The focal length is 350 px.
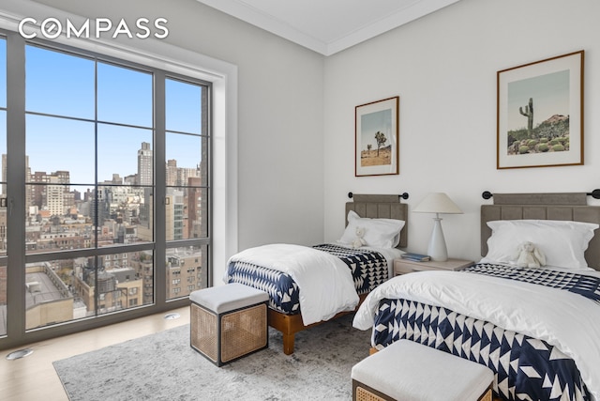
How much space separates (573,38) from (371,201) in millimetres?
2292

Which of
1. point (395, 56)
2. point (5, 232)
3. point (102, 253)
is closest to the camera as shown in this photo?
point (5, 232)

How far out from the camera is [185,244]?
3.66 meters

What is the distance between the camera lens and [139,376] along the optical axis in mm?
2244

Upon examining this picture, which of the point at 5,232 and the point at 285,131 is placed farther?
the point at 285,131

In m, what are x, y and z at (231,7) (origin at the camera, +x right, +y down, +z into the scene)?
(-0.69, -1.92, 3.52)

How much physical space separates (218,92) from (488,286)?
3127 millimetres

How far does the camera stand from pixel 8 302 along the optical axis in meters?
2.65

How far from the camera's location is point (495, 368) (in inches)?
62.5

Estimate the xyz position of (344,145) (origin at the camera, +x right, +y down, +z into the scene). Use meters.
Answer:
(0.57, -0.71, 4.50)

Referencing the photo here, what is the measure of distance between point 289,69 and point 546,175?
115 inches

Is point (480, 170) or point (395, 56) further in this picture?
point (395, 56)

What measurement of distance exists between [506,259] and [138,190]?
10.6ft

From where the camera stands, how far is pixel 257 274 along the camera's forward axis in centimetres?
280

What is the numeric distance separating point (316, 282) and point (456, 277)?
3.24ft

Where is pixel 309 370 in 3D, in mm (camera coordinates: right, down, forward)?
(65, 1119, 2318)

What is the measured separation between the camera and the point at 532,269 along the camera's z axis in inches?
95.7

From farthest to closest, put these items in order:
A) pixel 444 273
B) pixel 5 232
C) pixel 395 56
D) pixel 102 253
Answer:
pixel 395 56
pixel 102 253
pixel 5 232
pixel 444 273

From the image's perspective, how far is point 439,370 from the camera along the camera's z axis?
151 centimetres

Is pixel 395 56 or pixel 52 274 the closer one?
pixel 52 274

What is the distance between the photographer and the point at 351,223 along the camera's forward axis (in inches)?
158

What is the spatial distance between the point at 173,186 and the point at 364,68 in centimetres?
260

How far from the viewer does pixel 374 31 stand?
13.0 feet
